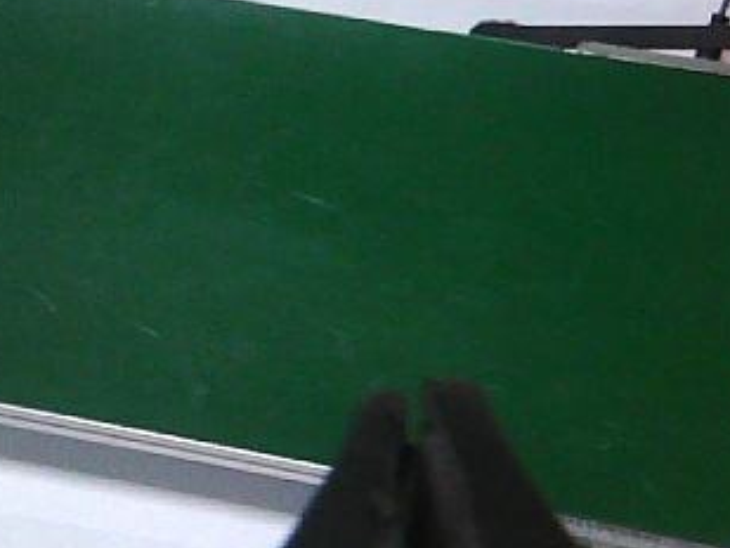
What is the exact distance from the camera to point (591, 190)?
13.96 inches

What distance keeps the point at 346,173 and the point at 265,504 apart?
0.115 meters

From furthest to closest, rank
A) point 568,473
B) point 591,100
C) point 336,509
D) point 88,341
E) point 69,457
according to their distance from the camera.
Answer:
point 69,457, point 591,100, point 88,341, point 568,473, point 336,509

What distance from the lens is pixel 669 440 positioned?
324 millimetres

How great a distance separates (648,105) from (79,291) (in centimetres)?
18.4

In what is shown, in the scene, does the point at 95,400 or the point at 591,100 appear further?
the point at 591,100

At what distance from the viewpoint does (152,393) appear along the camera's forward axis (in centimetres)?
33.6

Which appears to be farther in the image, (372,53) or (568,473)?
(372,53)

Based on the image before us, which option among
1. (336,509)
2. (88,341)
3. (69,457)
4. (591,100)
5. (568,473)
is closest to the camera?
(336,509)

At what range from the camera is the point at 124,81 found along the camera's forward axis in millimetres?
376

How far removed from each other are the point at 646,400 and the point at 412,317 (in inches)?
2.76

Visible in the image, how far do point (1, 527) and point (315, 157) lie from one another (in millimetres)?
159

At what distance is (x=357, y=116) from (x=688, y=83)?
10.7 cm

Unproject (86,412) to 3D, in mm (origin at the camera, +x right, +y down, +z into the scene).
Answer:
(-78, 38, 335)

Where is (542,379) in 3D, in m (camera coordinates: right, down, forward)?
(0.050, 0.030, 0.333)

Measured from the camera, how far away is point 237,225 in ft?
1.166

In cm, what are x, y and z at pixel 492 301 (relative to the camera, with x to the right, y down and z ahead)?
(3.8, 0.8, 34.3)

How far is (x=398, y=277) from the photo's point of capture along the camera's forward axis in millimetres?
346

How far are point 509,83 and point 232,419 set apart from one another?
136 millimetres

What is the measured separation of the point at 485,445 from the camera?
10.0cm

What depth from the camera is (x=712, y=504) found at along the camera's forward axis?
0.317m

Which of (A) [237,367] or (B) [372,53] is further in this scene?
(B) [372,53]

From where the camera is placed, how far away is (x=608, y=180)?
355mm
